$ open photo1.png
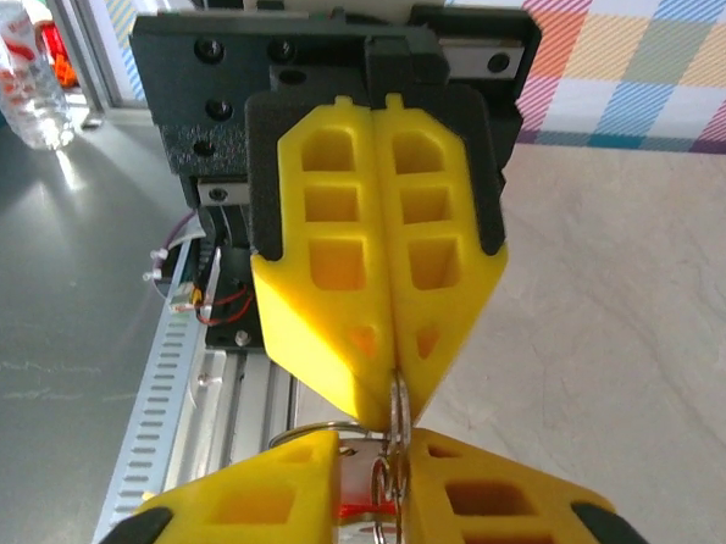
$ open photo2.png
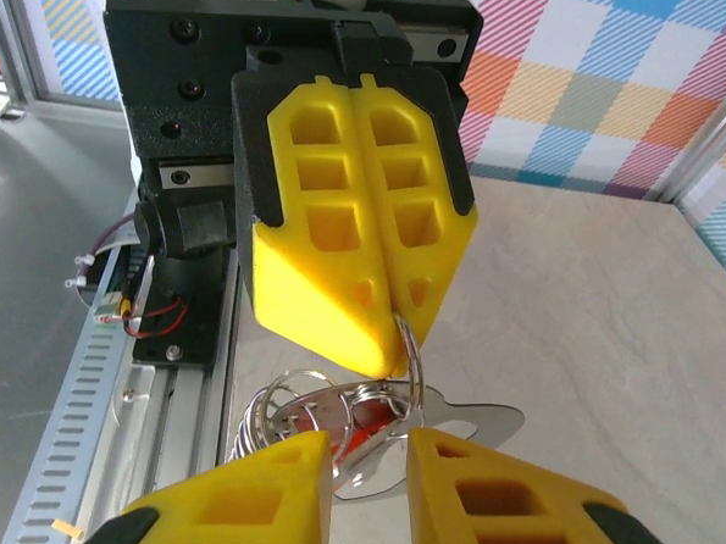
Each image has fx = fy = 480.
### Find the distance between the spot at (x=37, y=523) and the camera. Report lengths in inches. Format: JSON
{"value_in": 12.8}

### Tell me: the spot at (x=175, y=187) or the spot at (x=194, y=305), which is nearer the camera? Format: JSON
{"value": "spot at (x=175, y=187)"}

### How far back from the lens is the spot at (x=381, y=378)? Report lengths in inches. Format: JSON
{"value_in": 3.9}

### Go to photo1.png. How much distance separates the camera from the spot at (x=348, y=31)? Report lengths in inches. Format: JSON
{"value_in": 4.5}

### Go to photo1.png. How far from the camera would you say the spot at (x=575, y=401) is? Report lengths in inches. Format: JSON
{"value_in": 17.1}

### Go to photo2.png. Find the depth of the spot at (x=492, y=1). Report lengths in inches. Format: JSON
{"value_in": 23.8}

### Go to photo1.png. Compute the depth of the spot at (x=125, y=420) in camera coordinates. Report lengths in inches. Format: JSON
{"value_in": 15.5}

